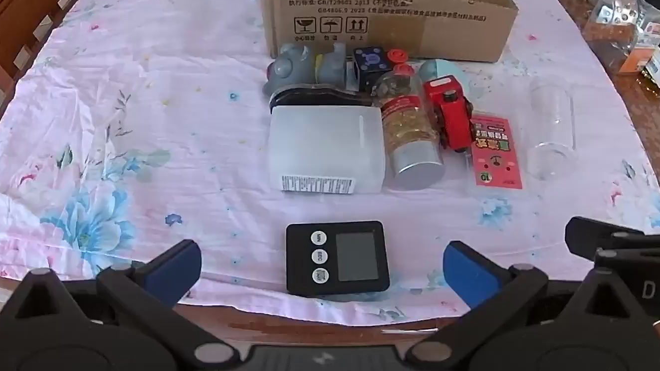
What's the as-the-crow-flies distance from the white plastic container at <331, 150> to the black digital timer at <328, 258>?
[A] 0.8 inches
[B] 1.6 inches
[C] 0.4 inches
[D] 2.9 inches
[D] 2.9 inches
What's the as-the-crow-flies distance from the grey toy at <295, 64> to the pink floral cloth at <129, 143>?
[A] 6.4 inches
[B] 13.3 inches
[A] 6.4 inches
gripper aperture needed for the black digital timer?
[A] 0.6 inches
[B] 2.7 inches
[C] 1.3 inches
[B] 2.7 inches
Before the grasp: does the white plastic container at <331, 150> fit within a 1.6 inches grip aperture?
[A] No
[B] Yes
[A] No
